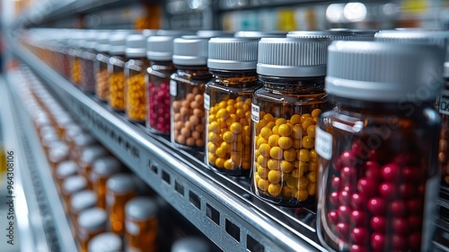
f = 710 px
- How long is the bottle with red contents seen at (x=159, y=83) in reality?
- 8.3 cm.
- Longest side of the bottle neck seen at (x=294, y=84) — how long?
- 3.8 cm.
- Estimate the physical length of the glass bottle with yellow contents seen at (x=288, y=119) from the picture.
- 9.6 cm.
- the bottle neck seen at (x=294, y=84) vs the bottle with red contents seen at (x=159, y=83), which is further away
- The bottle with red contents.
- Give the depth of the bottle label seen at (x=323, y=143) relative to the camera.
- 37.2 cm.
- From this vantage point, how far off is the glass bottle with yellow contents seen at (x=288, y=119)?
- 41.7 cm.
